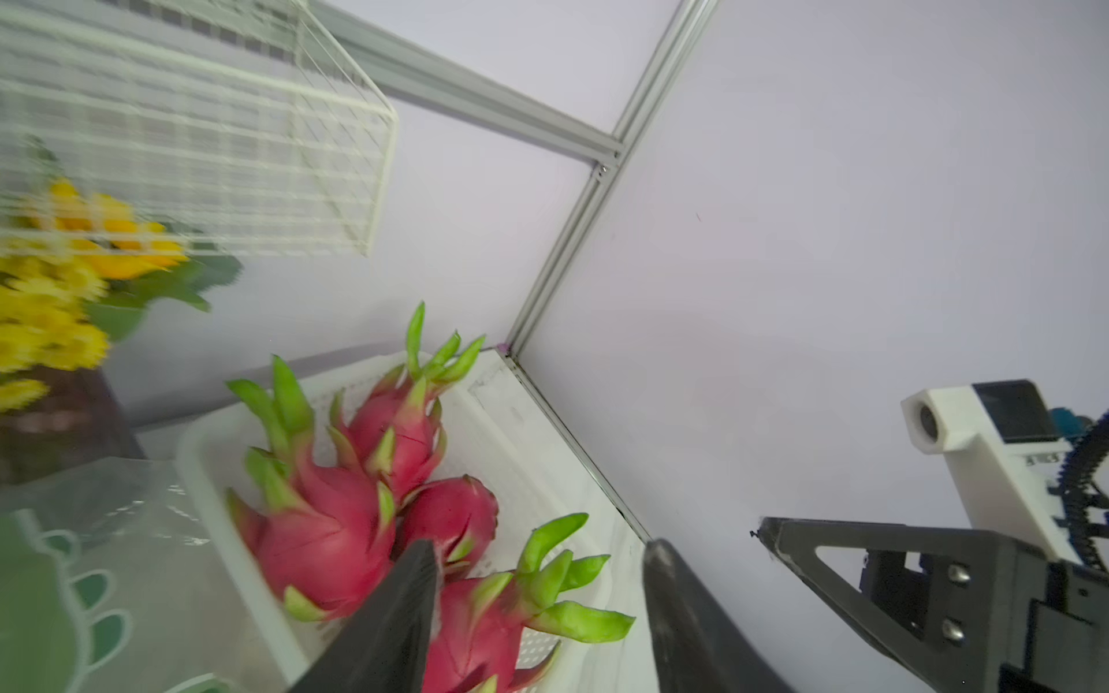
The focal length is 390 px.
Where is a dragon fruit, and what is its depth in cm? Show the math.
Position in the image: (448, 513)
Endpoints: (406, 502), (489, 542)
Size in pixels = √((489 - 406)² + (542 - 502)²) = 92 px
Physical size ≈ 9.2 cm
Distance = focal length · physical size / size in pixels = 390 · 9.2 / 92 = 39.0 cm
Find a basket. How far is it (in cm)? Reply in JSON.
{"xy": [217, 439], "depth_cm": 33.5}
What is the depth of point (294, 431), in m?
0.308
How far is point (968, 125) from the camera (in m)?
0.372
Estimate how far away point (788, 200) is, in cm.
47.6
